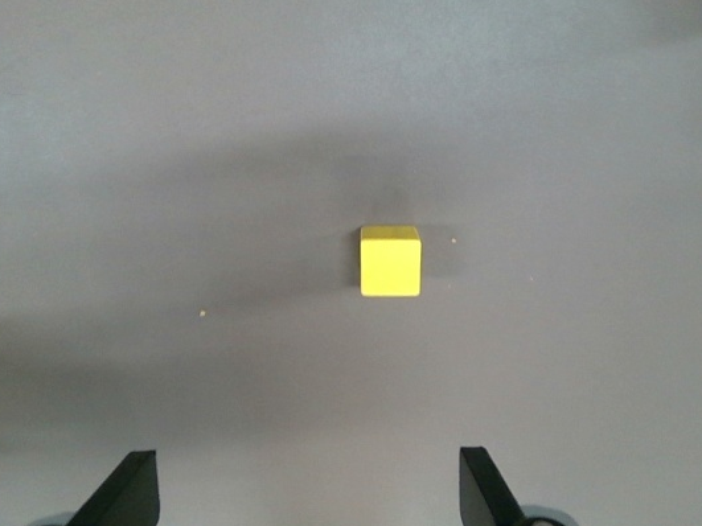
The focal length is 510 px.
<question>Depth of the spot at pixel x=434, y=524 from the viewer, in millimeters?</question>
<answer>Close to 564 mm.</answer>
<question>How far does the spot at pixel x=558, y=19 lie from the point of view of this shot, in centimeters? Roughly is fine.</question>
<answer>Estimated at 40 cm.</answer>
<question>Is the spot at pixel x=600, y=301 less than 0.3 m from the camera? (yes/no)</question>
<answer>No.</answer>
